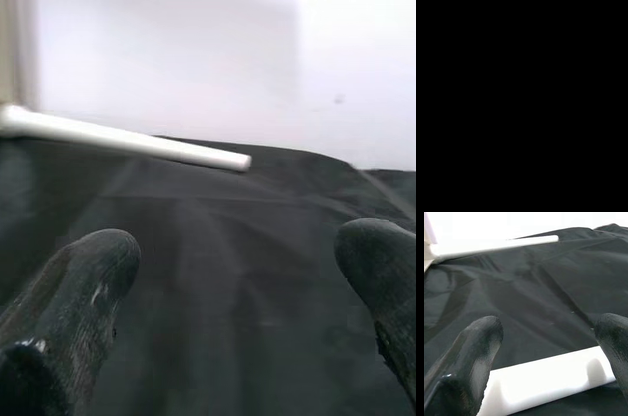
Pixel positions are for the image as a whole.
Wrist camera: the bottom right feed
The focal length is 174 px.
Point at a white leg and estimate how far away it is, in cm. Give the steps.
Pixel: (542, 379)
Opposite edges: (537, 360), (547, 402)
Size in pixels = sqrt((547 - 537)^2 + (402 - 360)^2) = 43 px
Actual size: about 3.0 cm
Depth = focal length * actual size / size in pixels = 174 * 3.0 / 43 = 12.1 cm
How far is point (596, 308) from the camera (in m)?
0.238
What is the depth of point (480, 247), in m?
0.512
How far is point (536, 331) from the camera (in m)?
0.207
